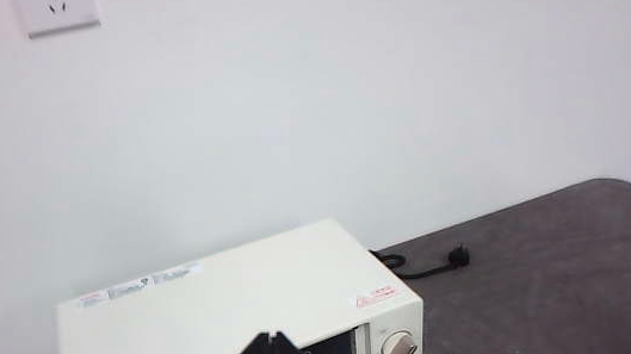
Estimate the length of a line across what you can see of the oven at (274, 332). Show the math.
True span ~ 37.2 cm
Edge pixels: (58, 351), (423, 319)
Span in pixels = sqrt((423 - 58)**2 + (351 - 319)**2) = 366 px
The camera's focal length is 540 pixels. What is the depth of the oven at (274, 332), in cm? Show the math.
Distance from the camera = focal length * true span / span in pixels = 540 * 37.2 / 366 = 54.9 cm
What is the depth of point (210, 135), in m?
0.789
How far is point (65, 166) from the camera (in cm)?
73.9
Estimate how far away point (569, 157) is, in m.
1.067
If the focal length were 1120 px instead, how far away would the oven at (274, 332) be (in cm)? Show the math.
Distance from the camera = focal length * true span / span in pixels = 1120 * 37.2 / 366 = 113.8 cm
